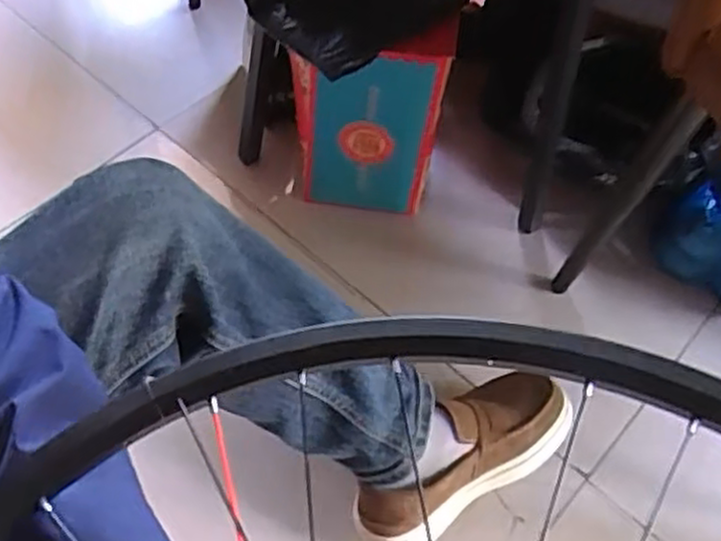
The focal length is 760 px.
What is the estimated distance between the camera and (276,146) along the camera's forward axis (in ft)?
3.612

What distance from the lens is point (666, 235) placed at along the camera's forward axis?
1010 millimetres

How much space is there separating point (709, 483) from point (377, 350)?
0.657 meters

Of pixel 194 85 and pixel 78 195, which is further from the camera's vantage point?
pixel 194 85

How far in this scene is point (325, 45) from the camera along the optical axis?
2.611ft

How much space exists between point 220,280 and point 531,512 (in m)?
0.510

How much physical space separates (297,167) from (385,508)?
0.491 metres

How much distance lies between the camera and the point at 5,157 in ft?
3.997

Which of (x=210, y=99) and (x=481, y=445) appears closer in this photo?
(x=481, y=445)

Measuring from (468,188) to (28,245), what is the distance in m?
0.756

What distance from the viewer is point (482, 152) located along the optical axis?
1.208 meters

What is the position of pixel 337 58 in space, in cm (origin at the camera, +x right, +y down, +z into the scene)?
(-2.7, -22.9, 80.4)

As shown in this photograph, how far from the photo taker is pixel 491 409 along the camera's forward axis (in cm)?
82.5

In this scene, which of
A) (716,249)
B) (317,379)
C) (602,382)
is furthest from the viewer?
(716,249)

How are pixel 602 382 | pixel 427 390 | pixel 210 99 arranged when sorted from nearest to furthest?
pixel 602 382
pixel 427 390
pixel 210 99

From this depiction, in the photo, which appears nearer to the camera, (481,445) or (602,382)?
(602,382)

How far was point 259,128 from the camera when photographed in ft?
3.695

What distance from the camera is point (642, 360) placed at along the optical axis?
0.364m

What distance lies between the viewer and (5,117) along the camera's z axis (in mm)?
1240

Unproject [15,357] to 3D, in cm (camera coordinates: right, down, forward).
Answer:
(-19.5, 4.9, 41.6)

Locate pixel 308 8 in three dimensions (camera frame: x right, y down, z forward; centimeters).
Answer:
(-6.4, -31.3, 87.9)

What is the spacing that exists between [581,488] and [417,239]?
384 millimetres

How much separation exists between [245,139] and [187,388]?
0.809 metres
